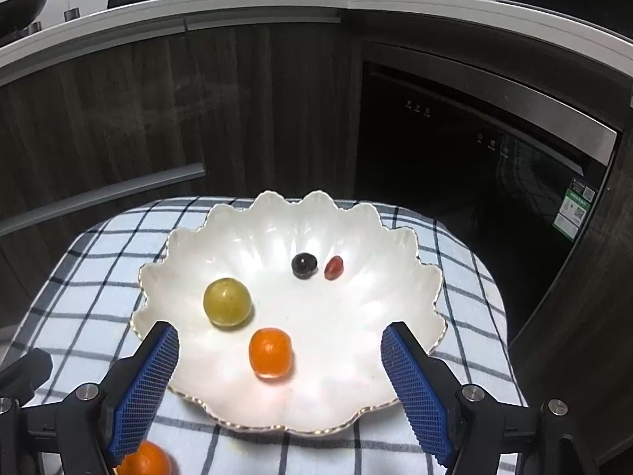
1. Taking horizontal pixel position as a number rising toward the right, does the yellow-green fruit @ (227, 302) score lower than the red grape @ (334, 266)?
yes
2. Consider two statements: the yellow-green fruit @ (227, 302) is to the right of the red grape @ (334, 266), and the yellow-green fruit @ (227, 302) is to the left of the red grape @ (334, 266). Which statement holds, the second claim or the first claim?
the second claim
